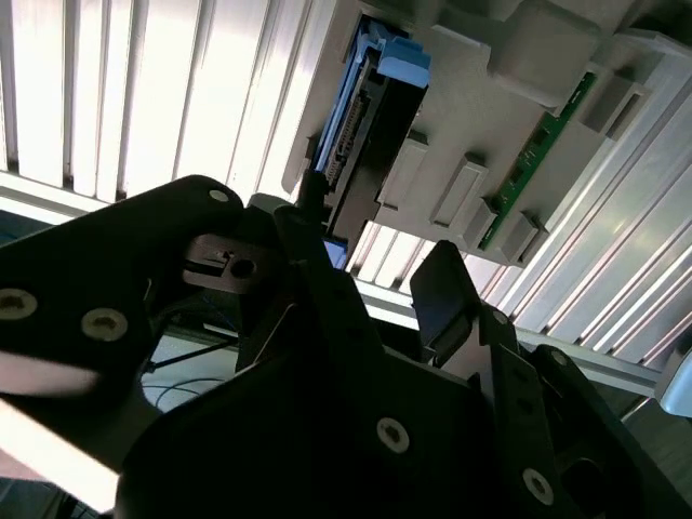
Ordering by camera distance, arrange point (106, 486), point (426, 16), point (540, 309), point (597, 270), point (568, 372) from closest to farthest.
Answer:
point (106, 486), point (568, 372), point (426, 16), point (597, 270), point (540, 309)

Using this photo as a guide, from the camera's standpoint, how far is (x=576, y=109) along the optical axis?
0.26m

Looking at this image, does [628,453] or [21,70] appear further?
[21,70]

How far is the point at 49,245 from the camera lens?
0.07 meters

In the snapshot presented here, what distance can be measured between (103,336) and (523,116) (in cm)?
30.0

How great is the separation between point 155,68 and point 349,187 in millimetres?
203

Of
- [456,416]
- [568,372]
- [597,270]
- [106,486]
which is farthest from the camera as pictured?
[597,270]

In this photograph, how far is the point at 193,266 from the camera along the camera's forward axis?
0.10m

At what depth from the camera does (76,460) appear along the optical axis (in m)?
0.06

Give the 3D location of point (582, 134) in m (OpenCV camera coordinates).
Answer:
(0.167, -0.086, 0.299)

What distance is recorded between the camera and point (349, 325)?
0.08m

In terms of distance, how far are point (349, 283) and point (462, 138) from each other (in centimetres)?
23.8

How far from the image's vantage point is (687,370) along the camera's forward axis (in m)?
0.38

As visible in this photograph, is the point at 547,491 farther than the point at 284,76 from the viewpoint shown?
No

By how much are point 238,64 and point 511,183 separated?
0.677ft

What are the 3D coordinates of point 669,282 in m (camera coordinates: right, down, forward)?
(0.289, 0.023, 0.377)

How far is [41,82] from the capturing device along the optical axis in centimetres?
28.8

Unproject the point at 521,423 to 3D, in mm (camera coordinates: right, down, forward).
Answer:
(33, 31, 79)

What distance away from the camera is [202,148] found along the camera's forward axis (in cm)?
31.5

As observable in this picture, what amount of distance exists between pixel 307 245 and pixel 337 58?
211 millimetres

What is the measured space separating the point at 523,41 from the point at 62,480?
170mm

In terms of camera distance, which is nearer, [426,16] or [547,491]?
[547,491]

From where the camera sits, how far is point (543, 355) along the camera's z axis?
113mm
